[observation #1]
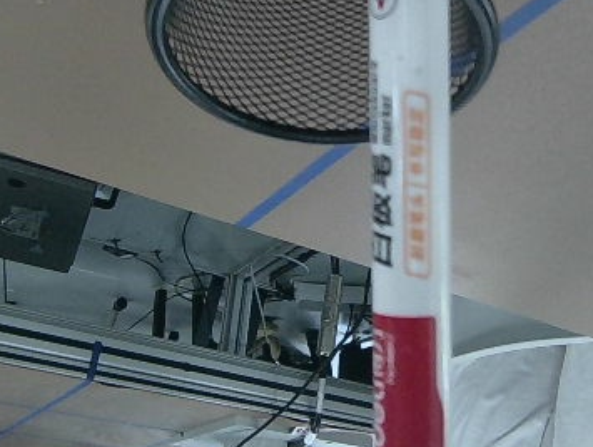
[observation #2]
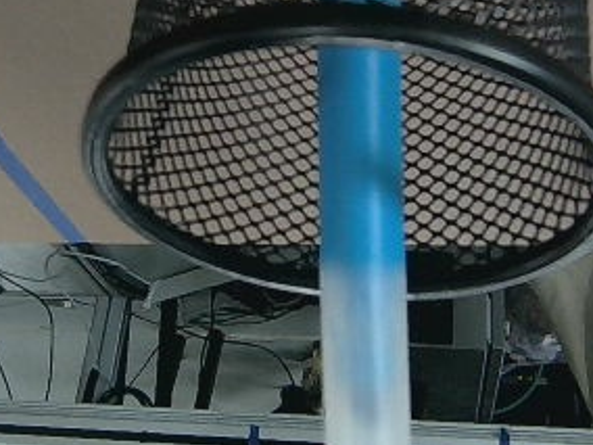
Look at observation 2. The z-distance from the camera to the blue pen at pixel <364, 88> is 16.4 centimeters.
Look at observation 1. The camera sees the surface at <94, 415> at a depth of 139.9 centimeters.
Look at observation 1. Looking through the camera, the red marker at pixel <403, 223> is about 12.8 centimeters away.
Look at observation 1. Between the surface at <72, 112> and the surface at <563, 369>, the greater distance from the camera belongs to the surface at <563, 369>.
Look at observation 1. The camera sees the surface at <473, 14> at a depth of 19.2 centimeters.
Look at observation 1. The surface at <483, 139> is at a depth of 44.3 centimeters.
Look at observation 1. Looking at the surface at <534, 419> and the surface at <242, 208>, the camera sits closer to the surface at <242, 208>.
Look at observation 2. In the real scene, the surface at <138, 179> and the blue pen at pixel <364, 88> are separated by 5.0 centimeters, point to point.
